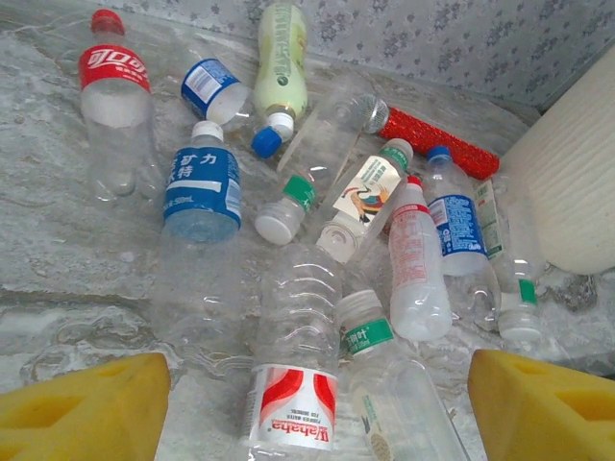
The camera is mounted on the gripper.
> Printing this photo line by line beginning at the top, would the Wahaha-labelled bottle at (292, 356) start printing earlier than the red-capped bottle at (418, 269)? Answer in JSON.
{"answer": "no"}
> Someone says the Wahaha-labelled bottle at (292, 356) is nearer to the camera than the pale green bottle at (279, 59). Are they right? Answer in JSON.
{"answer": "yes"}
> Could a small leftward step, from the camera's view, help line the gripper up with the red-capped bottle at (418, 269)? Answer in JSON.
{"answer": "no"}
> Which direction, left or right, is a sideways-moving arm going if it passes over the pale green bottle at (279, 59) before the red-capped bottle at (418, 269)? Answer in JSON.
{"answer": "right"}
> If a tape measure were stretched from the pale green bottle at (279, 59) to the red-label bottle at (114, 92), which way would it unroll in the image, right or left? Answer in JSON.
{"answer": "left"}
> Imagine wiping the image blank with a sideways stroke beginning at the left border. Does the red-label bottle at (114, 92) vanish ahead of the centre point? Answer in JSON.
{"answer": "yes"}
